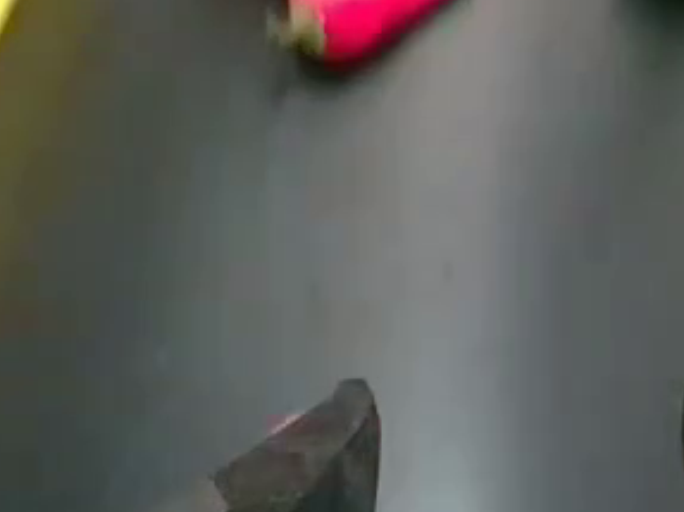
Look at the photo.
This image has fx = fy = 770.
### how much further is point (501, 194) than point (91, 401) from the cam
Use inches. Leave out the unit.
1.9

### how much further is point (561, 120) than point (15, 325) from the cam
Use inches. Leave out the unit.
2.2

### how much further is point (201, 41) than point (611, 341) from the cam
Use inches. Leave out the unit.
2.6

